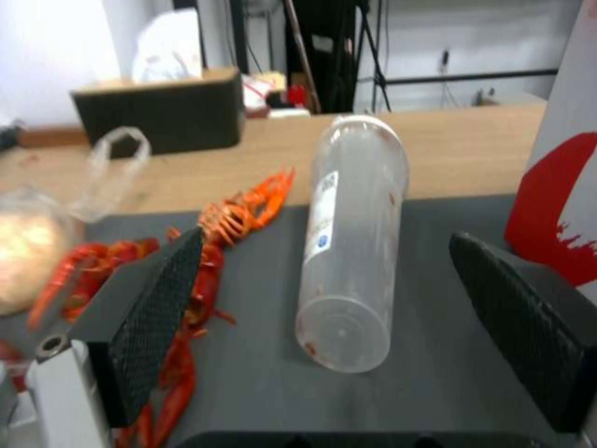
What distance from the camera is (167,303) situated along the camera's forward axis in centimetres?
9.4

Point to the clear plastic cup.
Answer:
(352, 242)

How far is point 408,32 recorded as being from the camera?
92.65 inches

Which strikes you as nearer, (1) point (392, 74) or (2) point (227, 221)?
(2) point (227, 221)

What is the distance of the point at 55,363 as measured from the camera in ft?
0.22

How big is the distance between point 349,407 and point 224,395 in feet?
0.26

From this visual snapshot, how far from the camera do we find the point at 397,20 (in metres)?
2.32

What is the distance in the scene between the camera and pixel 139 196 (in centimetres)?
37.5

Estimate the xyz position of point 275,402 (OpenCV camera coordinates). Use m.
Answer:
(-0.015, 0.083, 0.187)

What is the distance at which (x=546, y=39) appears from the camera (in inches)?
93.58

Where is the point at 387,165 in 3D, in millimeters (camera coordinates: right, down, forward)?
(68, -34, 232)

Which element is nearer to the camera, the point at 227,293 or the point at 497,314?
the point at 497,314

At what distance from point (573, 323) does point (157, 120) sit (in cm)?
47.9

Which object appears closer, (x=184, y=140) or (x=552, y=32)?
(x=184, y=140)

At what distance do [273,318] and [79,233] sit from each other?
223 mm

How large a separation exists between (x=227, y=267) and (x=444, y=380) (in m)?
0.18

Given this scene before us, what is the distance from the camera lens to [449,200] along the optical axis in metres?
0.32

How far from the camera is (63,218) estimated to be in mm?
280
